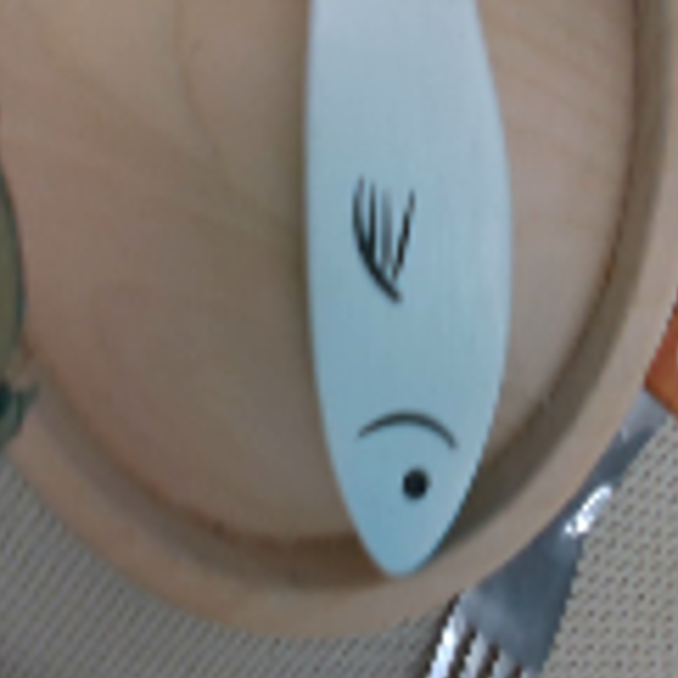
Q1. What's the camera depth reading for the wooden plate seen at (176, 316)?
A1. 10.7 cm

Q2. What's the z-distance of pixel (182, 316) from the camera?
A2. 10.7 cm

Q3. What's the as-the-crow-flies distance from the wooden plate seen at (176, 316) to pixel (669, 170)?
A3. 7.6 cm

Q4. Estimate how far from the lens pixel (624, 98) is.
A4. 10.3 cm

